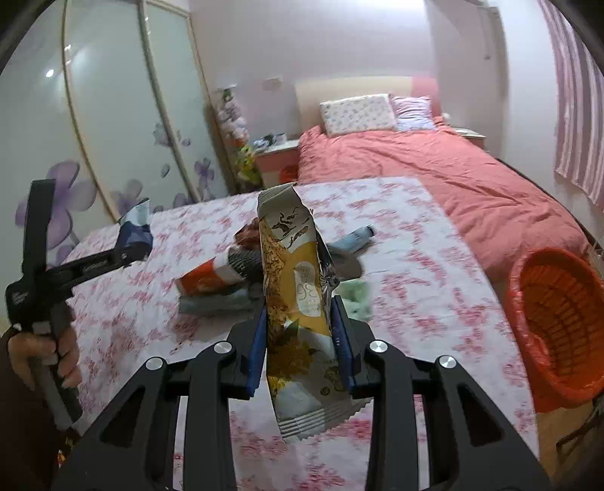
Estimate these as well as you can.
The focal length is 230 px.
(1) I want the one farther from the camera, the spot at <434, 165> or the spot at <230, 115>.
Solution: the spot at <230, 115>
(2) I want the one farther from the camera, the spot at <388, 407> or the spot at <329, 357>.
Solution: the spot at <329, 357>
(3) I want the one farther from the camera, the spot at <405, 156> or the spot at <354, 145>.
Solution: the spot at <354, 145>
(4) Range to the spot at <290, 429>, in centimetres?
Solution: 7.8 cm
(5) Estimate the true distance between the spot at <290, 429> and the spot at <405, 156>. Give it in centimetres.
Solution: 151.9 cm
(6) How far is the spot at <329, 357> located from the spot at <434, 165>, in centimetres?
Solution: 138.7 cm
